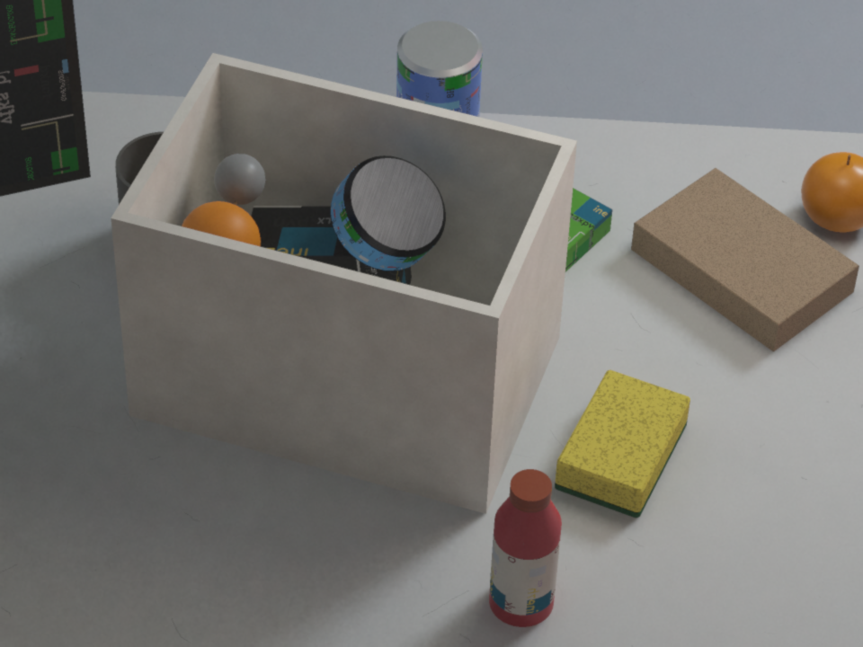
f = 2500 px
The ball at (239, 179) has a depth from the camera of 1.93m.
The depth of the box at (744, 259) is 2.09m.
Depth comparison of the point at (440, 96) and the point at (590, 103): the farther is the point at (590, 103).
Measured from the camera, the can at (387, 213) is 1.90m away.
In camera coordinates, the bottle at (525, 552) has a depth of 1.80m.
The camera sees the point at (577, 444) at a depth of 1.95m.
